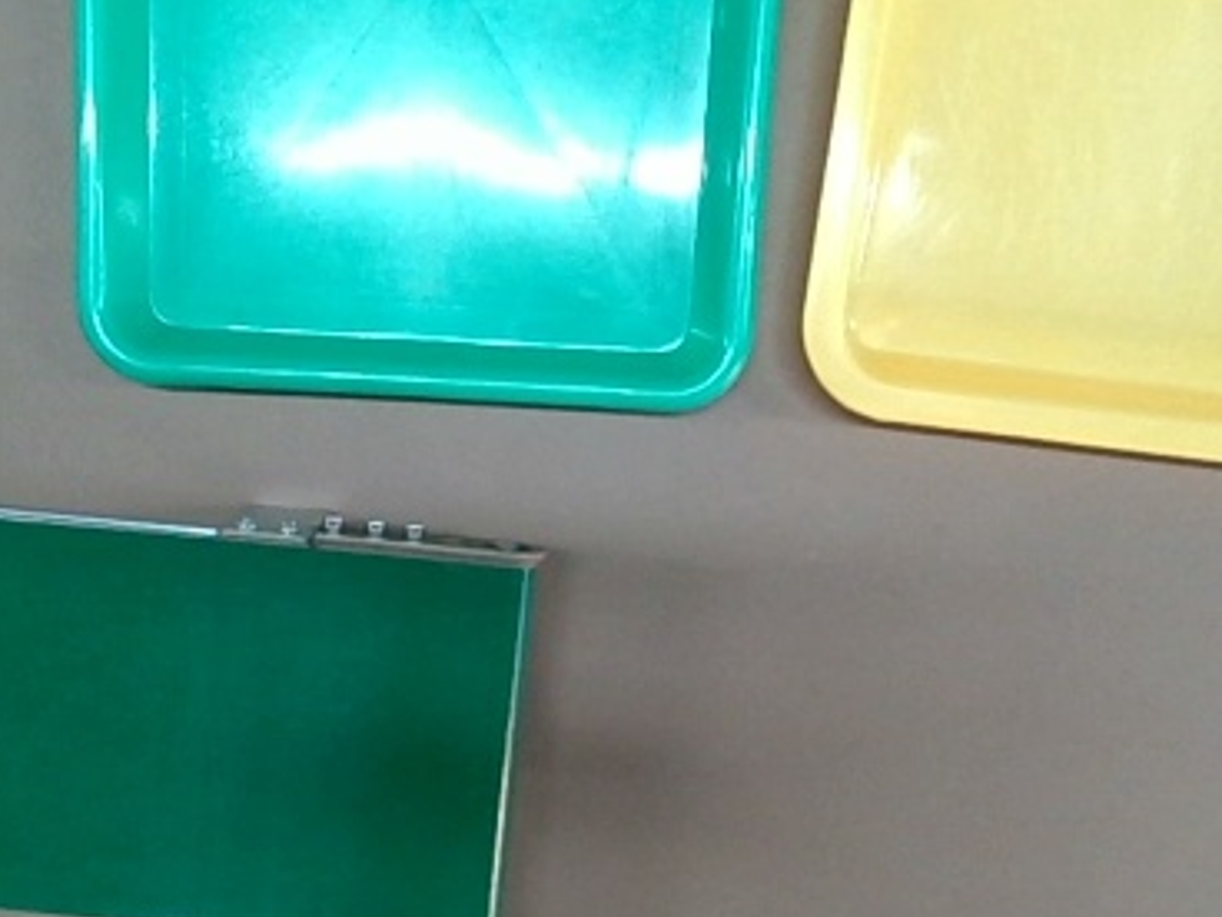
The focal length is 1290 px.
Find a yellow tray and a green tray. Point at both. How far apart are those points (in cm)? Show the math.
Yellow tray: at (1200, 141), depth ≈ 48.3 cm
Green tray: at (433, 41), depth ≈ 48.2 cm
Gap across the image ≈ 29.3 cm
Depth gap = 48.3 - 48.2 = 0.1 cm
Straight-line distance = √(gap across the image² + depth gap²) = √(29.3² + 0.1²) = 29.3 cm
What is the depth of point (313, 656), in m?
0.460
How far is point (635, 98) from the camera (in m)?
0.484
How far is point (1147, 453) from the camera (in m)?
0.507
